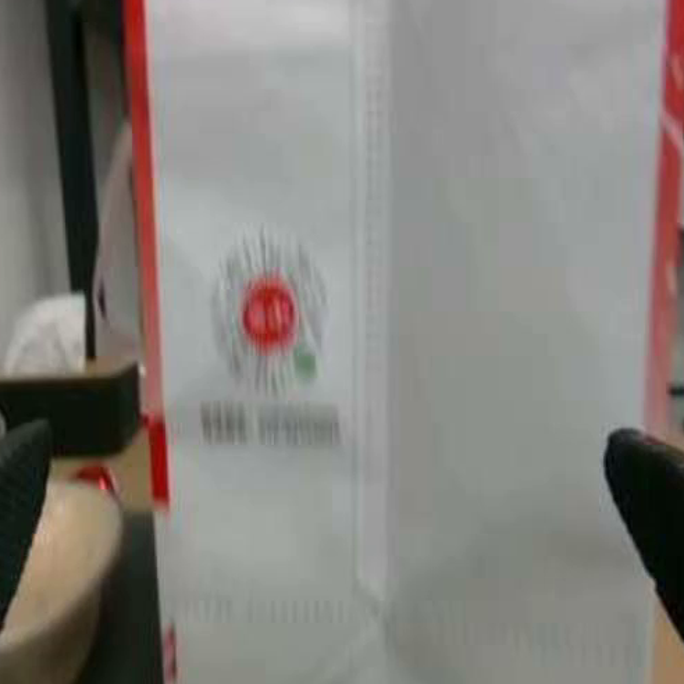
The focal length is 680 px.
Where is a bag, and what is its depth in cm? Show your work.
Location: (412, 159)
Edge pixels: (146, 396), (665, 396)
Apparent size = 665 - 146 = 519 px
Actual size ≈ 18.7 cm
Depth = focal length · actual size / apparent size = 680 · 18.7 / 519 = 24.5 cm
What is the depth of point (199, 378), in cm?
26.9
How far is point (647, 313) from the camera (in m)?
0.21
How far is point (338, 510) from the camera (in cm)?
26.5
